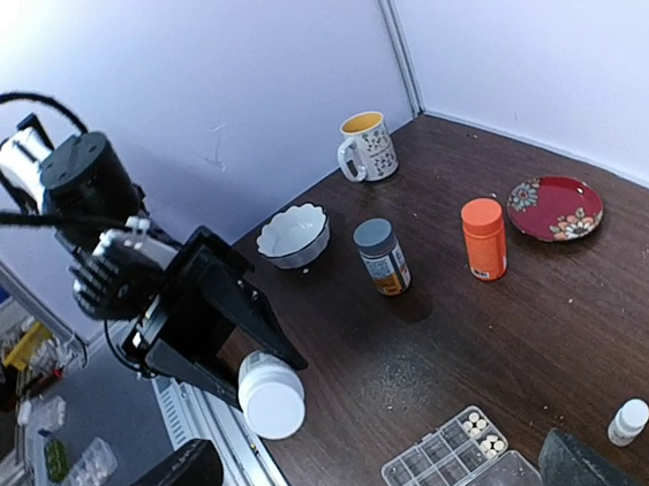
> If the orange bottle at (485, 242) were picked up and set down at the small white bottle at (628, 423), which way would it have moved across the image: left or right?
right
> Would a robot that picked up the small white bottle at (628, 423) and carried it to the orange bottle at (485, 242) need to move it farther from the camera or closer to the camera?
farther
> Using the small white bottle at (628, 423) as the origin, is the orange bottle at (485, 242) up or down along the image's vertical axis?
up
